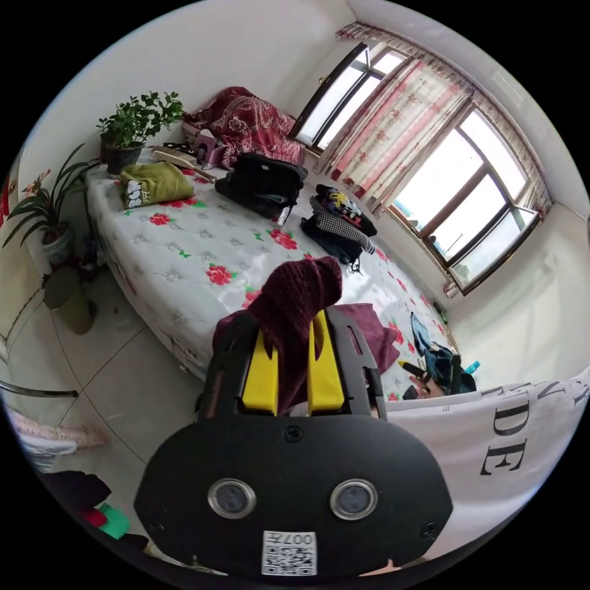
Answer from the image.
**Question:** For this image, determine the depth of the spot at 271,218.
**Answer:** 0.885 metres

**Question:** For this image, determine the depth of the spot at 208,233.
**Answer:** 0.567 metres

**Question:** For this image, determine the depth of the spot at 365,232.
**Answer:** 1.023 metres

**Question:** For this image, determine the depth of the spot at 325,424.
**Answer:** 0.049 metres

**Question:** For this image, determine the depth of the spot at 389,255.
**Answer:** 2.006 metres

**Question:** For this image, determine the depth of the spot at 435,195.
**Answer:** 1.648 metres

